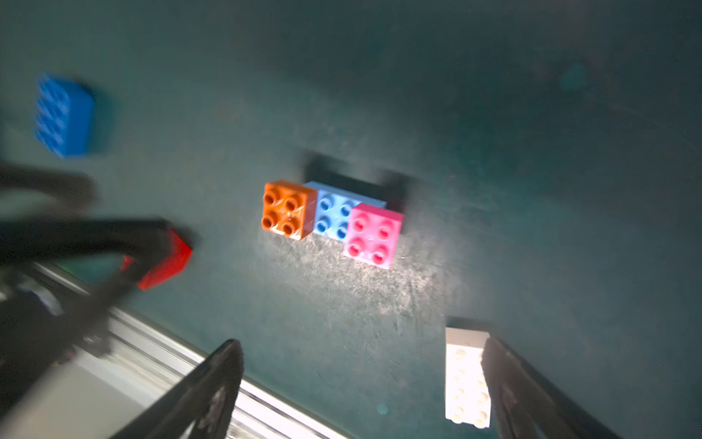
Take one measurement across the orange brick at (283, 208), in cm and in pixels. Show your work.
Real span ≈ 3.6 cm
Edge pixels: (263, 206), (315, 213)
Span in pixels = √((315 − 263)² + (213 − 206)²) = 52 px
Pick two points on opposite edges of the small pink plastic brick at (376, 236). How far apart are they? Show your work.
Real span ≈ 3.2 cm
Edge pixels: (348, 229), (397, 242)
Span in pixels = √((397 − 348)² + (242 − 229)²) = 51 px
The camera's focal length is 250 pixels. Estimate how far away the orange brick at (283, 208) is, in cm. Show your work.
Distance = focal length × real span / span in pixels = 250 × 3.6 / 52 = 17.3 cm
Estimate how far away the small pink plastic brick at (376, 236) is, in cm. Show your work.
Distance = focal length × real span / span in pixels = 250 × 3.2 / 51 = 15.7 cm
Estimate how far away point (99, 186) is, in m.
0.275
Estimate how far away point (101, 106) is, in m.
0.249
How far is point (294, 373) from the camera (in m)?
0.255
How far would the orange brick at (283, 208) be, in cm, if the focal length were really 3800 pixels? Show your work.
Distance = focal length × real span / span in pixels = 3800 × 3.6 / 52 = 263.1 cm
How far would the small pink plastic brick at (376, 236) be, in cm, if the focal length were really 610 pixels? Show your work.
Distance = focal length × real span / span in pixels = 610 × 3.2 / 51 = 38.3 cm
